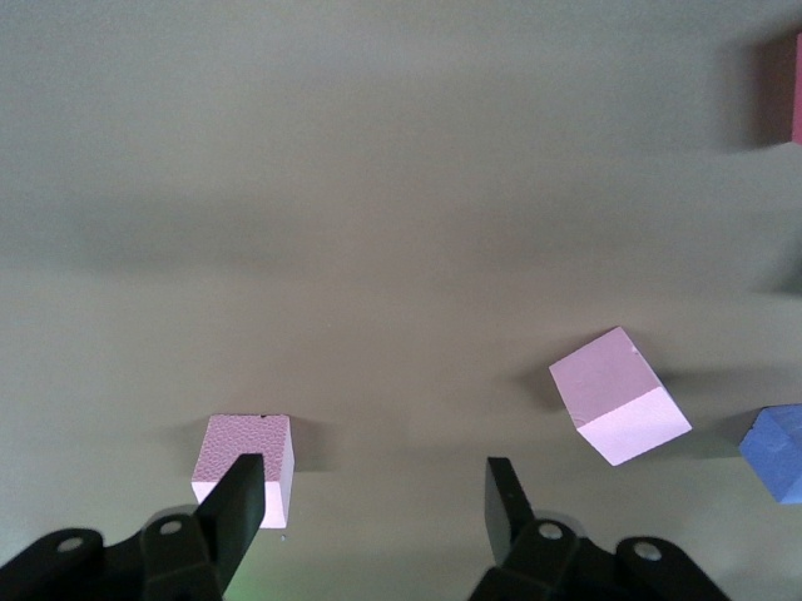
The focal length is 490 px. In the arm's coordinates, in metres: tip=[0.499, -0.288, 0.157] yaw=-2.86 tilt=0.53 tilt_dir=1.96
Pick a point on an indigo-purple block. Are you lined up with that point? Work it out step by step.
Indigo-purple block: at (772, 443)
Where the gripper would land: (368, 253)
Offset right in the image ≈ 0.333 m
Offset up in the image ≈ -0.196 m
Image right, in the arm's axes = (cos(yaw), sin(yaw)) = (cos(-2.86), sin(-2.86)) = (-0.961, -0.278)
Image up, in the arm's axes = (-sin(yaw), cos(yaw)) = (0.278, -0.961)
Move = offset right · image right + offset up · image up = 0.333 · (-0.961, -0.278) + (-0.196) · (0.278, -0.961) = (-0.375, 0.096) m
Goal = tip + move = (0.499, -0.288) + (-0.375, 0.096) = (0.124, -0.192) m
Distance to move = √((-0.375)² + 0.096²) = 0.387 m
Lined up (within 0.02 m)? 0.387 ≥ 0.02, so no
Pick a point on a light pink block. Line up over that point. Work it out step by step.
Light pink block: at (622, 410)
Where the gripper would land: (368, 253)
Offset right in the image ≈ 0.157 m
Offset up in the image ≈ -0.092 m
Image right, in the arm's axes = (cos(yaw), sin(yaw)) = (cos(-2.86), sin(-2.86)) = (-0.961, -0.278)
Image up, in the arm's axes = (-sin(yaw), cos(yaw)) = (0.278, -0.961)
Move = offset right · image right + offset up · image up = 0.157 · (-0.961, -0.278) + (-0.092) · (0.278, -0.961) = (-0.176, 0.045) m
Goal = tip + move = (0.499, -0.288) + (-0.176, 0.045) = (0.323, -0.243) m
Distance to move = √((-0.176)² + 0.045²) = 0.182 m
Lined up to begin with (within 0.02 m)? 0.182 ≥ 0.02, so no
